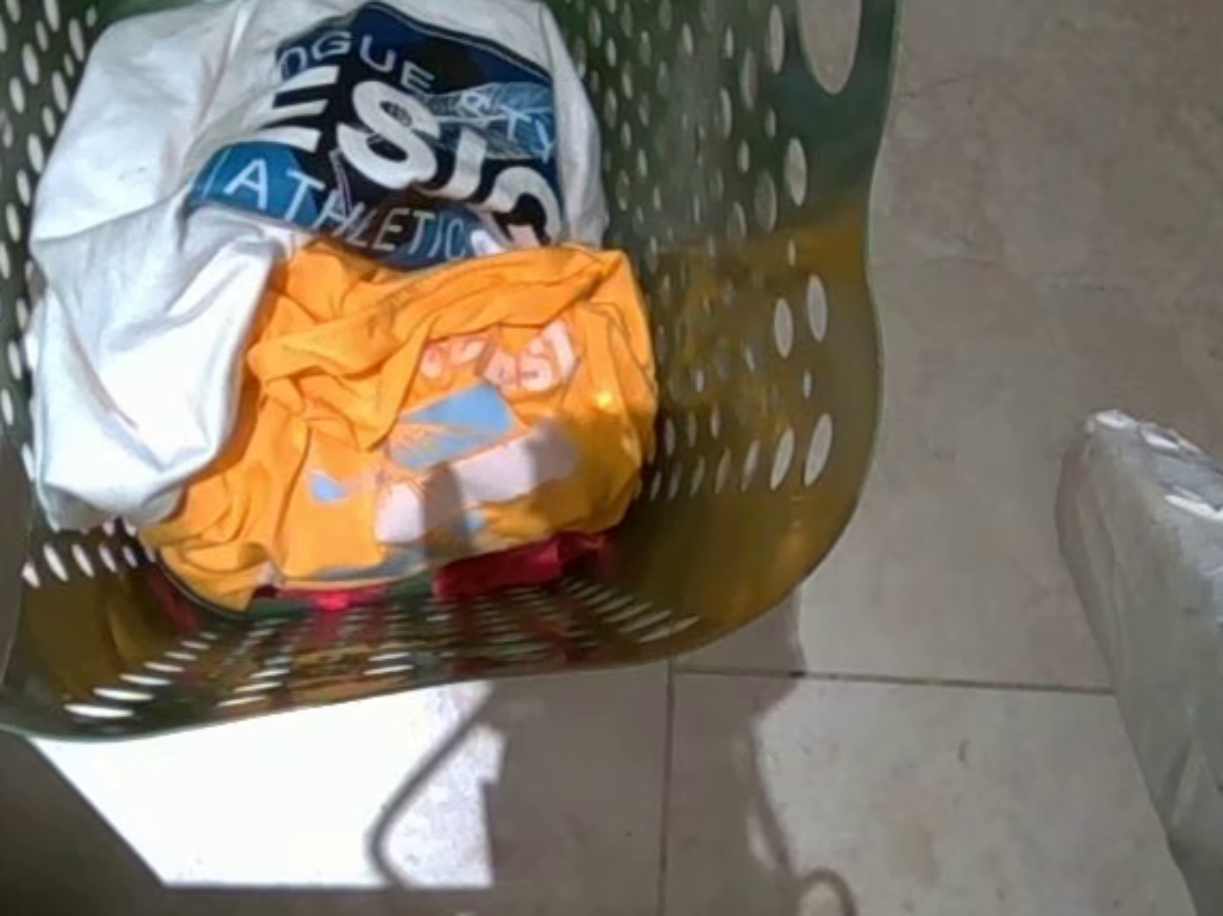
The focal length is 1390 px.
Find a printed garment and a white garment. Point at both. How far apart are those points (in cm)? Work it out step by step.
Printed garment: pixel (440, 442), depth ~ 51.2 cm
White garment: pixel (346, 106), depth ~ 48.8 cm
Difference in the image plane ~ 12.2 cm
Depth difference = 51.2 - 48.8 = 2.4 cm
Straight-line distance = sqrt(difference in the image plane**2 + depth difference**2) = sqrt(12.2**2 + 2.4**2) = 12.4 cm
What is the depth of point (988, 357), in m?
0.659
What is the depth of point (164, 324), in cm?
48.1
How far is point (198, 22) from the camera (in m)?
0.576
